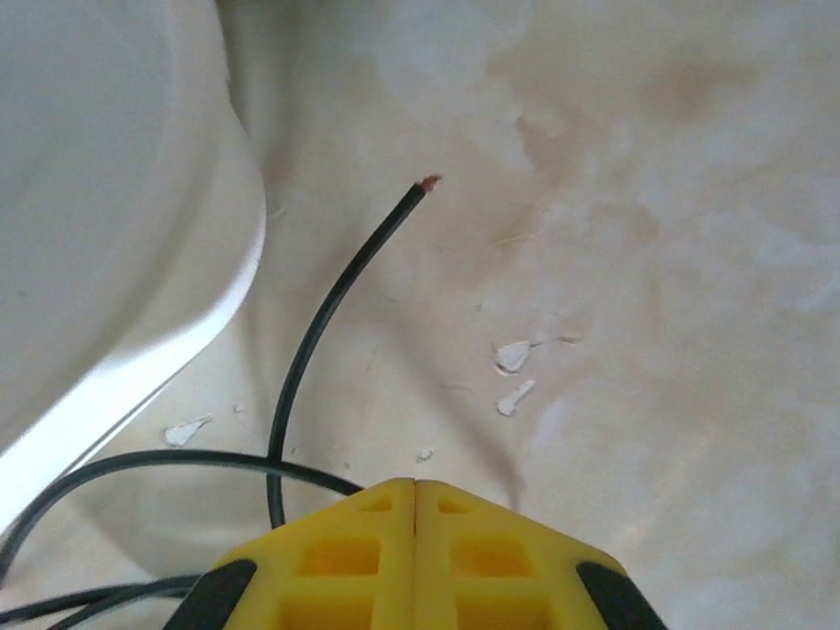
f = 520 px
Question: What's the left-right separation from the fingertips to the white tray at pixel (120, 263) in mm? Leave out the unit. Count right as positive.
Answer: -37

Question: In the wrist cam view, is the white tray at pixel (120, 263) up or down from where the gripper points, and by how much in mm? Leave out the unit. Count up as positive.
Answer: +50

